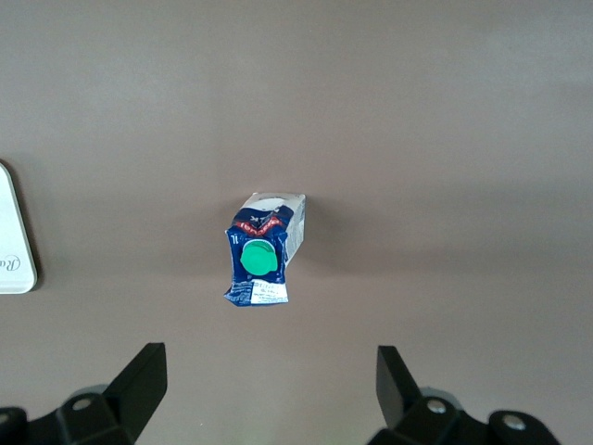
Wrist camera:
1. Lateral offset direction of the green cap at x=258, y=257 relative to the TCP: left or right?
The green cap at x=258, y=257? left.
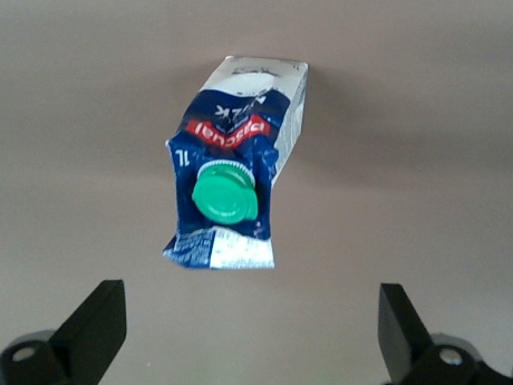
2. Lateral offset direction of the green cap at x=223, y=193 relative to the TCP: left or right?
The green cap at x=223, y=193? left.
